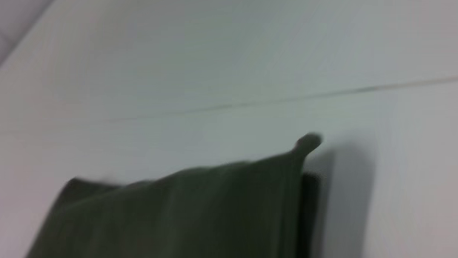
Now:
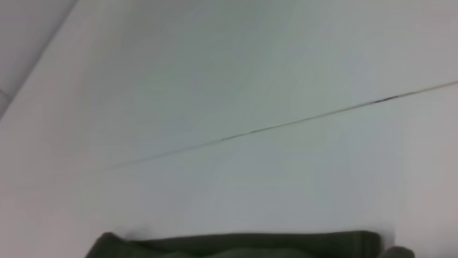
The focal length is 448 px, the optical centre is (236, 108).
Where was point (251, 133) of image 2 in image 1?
[240, 105]
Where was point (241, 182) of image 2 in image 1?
[224, 148]
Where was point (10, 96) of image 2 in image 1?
[13, 44]
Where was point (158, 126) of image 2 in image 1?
[154, 89]
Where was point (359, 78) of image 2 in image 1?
[346, 66]
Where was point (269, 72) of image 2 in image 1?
[265, 50]
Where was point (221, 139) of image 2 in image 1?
[212, 108]
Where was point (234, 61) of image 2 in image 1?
[233, 37]
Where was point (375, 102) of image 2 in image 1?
[357, 90]
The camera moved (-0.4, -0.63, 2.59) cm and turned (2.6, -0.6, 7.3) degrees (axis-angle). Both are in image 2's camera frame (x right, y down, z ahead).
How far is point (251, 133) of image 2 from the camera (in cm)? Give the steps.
In image 1: (240, 105)
Lens distortion: small
Without the rotation = (240, 105) rotated by (-2.6, 0.6, -7.3) degrees = (246, 125)
Shift in y = 125 - 133 = -8 px, too small to triangulate
Depth by eye ≈ 38.9 cm
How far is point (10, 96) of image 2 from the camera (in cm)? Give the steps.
In image 1: (13, 44)
Lens distortion: small
Without the rotation = (13, 44) rotated by (-2.6, 0.6, -7.3) degrees = (15, 93)
Shift in x = 15 - 10 = 5 px, too small to triangulate
Depth by eye ≈ 88.6 cm
